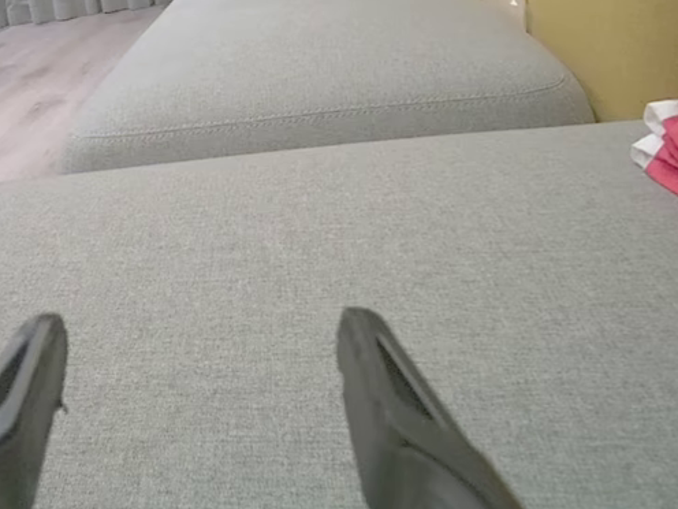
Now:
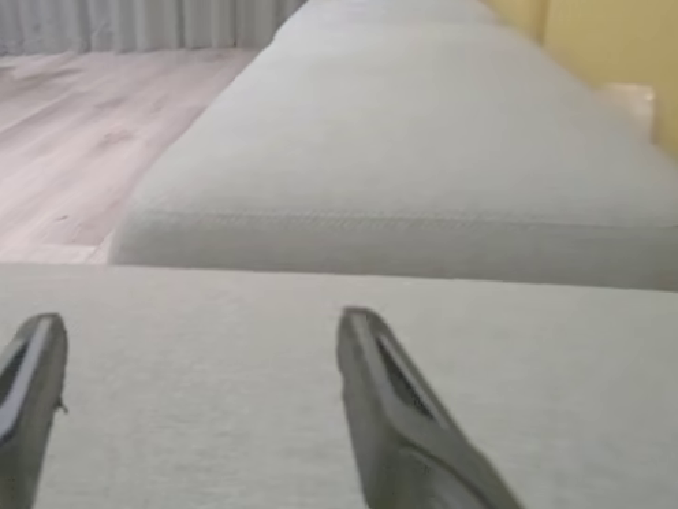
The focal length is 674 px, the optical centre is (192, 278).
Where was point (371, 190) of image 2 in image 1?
[278, 93]
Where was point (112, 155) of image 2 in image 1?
[44, 121]
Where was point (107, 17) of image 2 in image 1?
out of view
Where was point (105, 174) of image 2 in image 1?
[40, 139]
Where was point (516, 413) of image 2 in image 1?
[380, 203]
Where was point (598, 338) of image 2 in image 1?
[448, 154]
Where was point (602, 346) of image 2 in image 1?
[451, 159]
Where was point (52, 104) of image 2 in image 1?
out of view
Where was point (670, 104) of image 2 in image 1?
out of view
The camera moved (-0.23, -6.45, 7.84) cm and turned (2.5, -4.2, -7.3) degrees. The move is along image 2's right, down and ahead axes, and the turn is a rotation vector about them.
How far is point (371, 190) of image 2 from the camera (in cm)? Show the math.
Match in image 1: (278, 93)
Lens distortion: small
With the camera's turn undone = (278, 93) rotated by (-2.5, 4.2, 7.3) degrees = (349, 138)
Disparity in y = 138 − 190 = -52 px
Pixels from centre = 138 − 278 = -140 px
Depth = (focal length × move down − pixels from centre × move ahead) / disparity = (674 × (-6.45) − (-140) × 7.84) / (-52) = (-4347.3 − (-1097.6)) / (-52) = -3249.7 / (-52) = 62.5 cm
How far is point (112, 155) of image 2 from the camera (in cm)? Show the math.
Match in image 1: (44, 121)
Lens distortion: small
With the camera's turn undone = (44, 121) rotated by (-2.5, 4.2, 7.3) degrees = (115, 139)
Disparity in y = 139 − 155 = -16 px
Pixels from centre = 139 − 278 = -139 px
Depth = (focal length × move down − pixels from centre × move ahead) / disparity = (674 × (-6.45) − (-139) × 7.84) / (-16) = (-4347.3 − (-1089.76)) / (-16) = -3257.54 / (-16) = 203.6 cm
